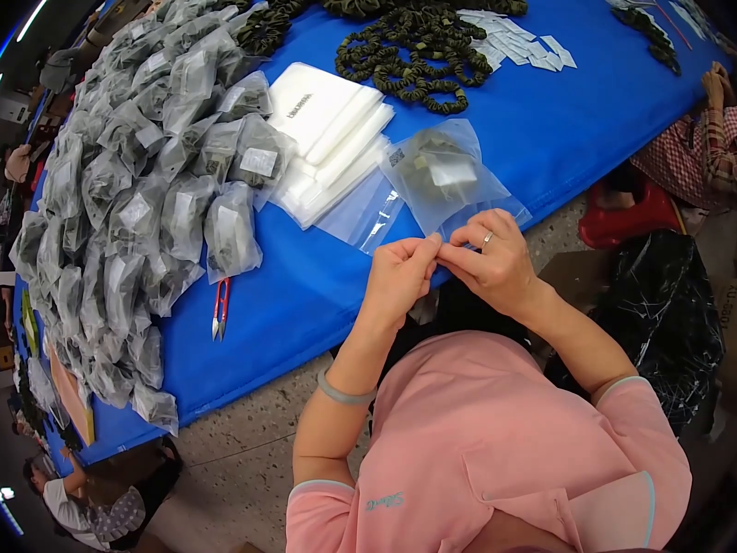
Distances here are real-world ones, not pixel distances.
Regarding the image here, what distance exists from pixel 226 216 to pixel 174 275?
5.12 inches

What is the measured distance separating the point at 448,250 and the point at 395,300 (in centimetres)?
7.6

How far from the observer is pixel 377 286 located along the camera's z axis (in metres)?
0.28

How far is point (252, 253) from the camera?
1.105ft

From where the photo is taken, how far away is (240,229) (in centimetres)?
32.7

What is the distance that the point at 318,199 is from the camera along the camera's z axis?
1.136 ft

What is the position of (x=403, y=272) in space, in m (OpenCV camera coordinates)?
(0.033, -0.003, 0.267)

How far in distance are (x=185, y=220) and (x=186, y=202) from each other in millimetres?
25

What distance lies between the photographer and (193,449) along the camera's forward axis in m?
1.32

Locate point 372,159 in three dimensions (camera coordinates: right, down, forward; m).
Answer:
(0.004, -0.149, 0.339)

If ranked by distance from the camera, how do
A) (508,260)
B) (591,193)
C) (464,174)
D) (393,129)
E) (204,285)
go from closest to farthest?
(508,260)
(464,174)
(393,129)
(204,285)
(591,193)

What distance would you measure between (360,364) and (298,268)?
154mm

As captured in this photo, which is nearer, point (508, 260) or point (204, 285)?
point (508, 260)

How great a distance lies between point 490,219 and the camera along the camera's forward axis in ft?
0.83

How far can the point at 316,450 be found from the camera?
0.29 meters

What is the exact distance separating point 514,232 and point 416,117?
0.21 metres

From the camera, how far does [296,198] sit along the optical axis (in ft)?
1.17

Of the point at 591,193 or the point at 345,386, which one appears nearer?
the point at 345,386

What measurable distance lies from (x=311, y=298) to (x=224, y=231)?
146 mm

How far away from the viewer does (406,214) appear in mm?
346

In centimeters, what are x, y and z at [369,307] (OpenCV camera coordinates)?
(0.1, 3.0, 27.5)

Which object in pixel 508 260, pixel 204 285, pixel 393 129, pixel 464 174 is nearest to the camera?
pixel 508 260

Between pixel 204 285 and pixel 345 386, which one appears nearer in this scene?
pixel 345 386
